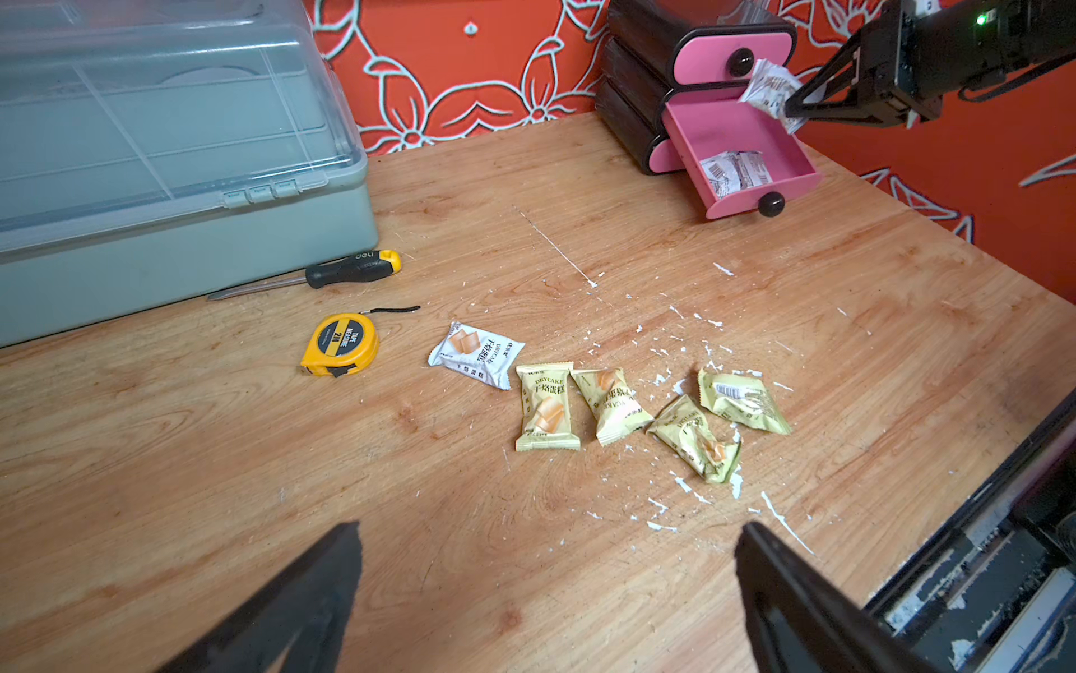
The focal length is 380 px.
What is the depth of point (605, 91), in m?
0.651
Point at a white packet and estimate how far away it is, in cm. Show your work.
Pixel: (472, 351)
Edges: (440, 342), (510, 365)
Size in pixels = √((510 - 440)² + (365 - 342)²) = 74 px
Actual size ≈ 7.3 cm
Depth = focal length × actual size / size in pixels = 380 × 7.3 / 74 = 37.5 cm
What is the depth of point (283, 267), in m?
0.410
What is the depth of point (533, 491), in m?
0.304
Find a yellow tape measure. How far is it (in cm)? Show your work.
Pixel: (342, 349)
Edges: (357, 313), (364, 368)
Size in pixels = √((364 - 357)² + (368 - 313)²) = 55 px
Actual size ≈ 5.4 cm
Depth = focal length × actual size / size in pixels = 380 × 5.4 / 55 = 37.3 cm
